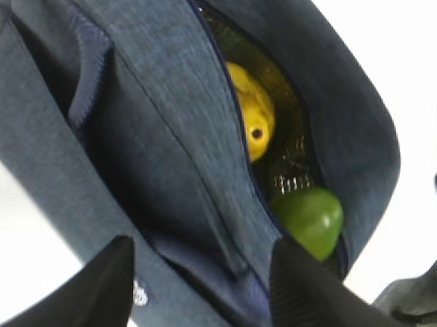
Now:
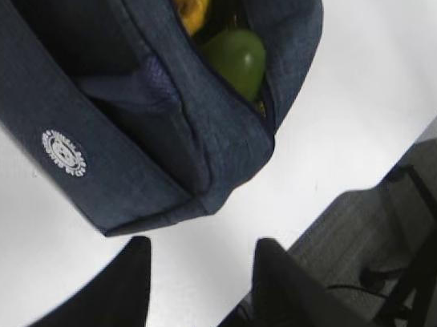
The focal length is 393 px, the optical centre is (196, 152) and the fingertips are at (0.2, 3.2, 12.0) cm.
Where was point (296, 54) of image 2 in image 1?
[372, 206]
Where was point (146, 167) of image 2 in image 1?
[214, 321]
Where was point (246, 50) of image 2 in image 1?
[324, 213]
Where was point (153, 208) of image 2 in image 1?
out of view
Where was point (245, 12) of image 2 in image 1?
[317, 161]
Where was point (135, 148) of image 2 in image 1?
[203, 304]
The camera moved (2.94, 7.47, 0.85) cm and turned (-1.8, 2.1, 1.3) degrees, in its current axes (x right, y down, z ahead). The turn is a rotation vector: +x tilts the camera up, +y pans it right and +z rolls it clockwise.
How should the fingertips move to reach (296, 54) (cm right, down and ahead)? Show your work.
Same point in image 1: (372, 206)
Lens distortion: small
Corrected for the turn = (372, 206) rotated by (1.8, -2.1, -1.3) degrees = (355, 189)
Shift in y = 189 - 54 = 135 px
Pixels from centre = 189 - 152 = 37 px
Depth = (focal length * move down - pixels from centre * move ahead) / shift = (393 * 7.47 - 37 * 0.85) / 135 = (2935.71 - 31.45) / 135 = 2904.26 / 135 = 21.5 cm
Right of the camera = (x - centre x) * depth / focal length = (296 - 196) * 21.5 / 393 = 5.5 cm
Down from the camera = (y - centre y) * depth / focal length = (54 - 152) * 21.5 / 393 = -5.4 cm
Offset = (right, down, depth) - fingertips = (5.5, -5.4, 21.5) - (0.2, 3.2, 12.0) = (5.3, -8.6, 9.5) cm
Between the fingers? no
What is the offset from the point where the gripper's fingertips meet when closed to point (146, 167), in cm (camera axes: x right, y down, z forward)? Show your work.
Same point in image 1: (214, 321)
Lens distortion: small
Corrected for the turn = (214, 321) rotated by (1.8, -2.1, -1.3) degrees = (203, 306)
Shift in y = 306 - 167 = 139 px
Pixels from centre = 306 - 152 = 154 px
Depth = (focal length * move down - pixels from centre * move ahead) / shift = (393 * 7.47 - 154 * 0.85) / 139 = (2935.71 - 130.9) / 139 = 2804.81 / 139 = 20.2 cm
Right of the camera = (x - centre x) * depth / focal length = (146 - 196) * 20.2 / 393 = -2.6 cm
Down from the camera = (y - centre y) * depth / focal length = (167 - 152) * 20.2 / 393 = 0.8 cm
Offset = (right, down, depth) - fingertips = (-2.6, 0.8, 20.2) - (0.2, 3.2, 12.0) = (-2.8, -2.4, 8.2) cm
Between the fingers? no
